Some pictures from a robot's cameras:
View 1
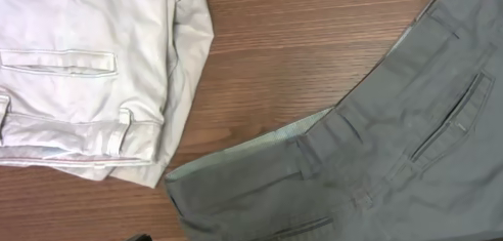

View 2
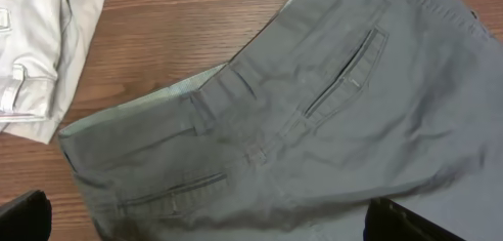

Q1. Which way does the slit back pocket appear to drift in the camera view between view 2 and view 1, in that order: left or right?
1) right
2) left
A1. 1

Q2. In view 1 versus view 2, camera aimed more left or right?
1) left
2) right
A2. 1

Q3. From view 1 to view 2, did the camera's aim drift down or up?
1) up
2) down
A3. 2

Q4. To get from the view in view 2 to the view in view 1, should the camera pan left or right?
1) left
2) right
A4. 1

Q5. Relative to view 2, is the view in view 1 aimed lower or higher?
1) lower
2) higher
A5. 2

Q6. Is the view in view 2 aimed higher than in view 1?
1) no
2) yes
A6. 1

